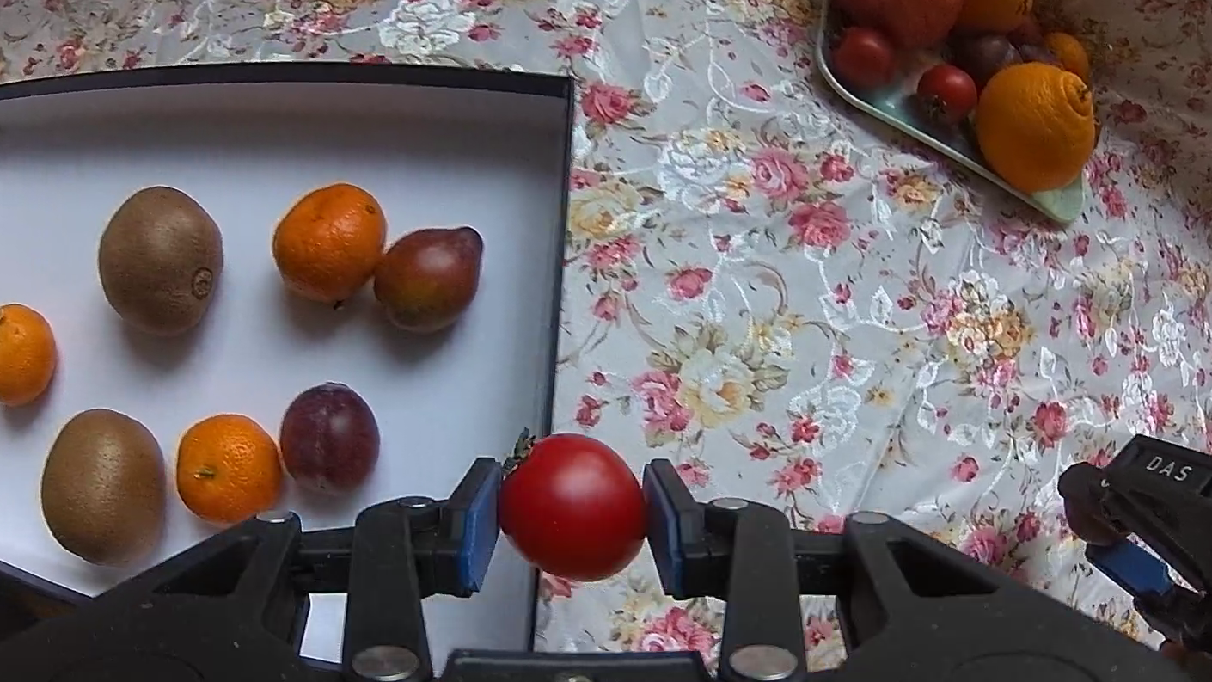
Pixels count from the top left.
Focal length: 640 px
For my depth test, please say which of the red tomato seen at (572, 510) and the kiwi seen at (162, 246) is the farther object.
(A) the red tomato
(B) the kiwi
(B)
Distance between the kiwi seen at (162, 246) and the red tomato seen at (572, 510) please
(A) 7 inches
(B) 9 inches
(A)
Say the depth of the floral cloth seen at (807, 312).
(A) 10 inches
(B) 18 inches
(A)
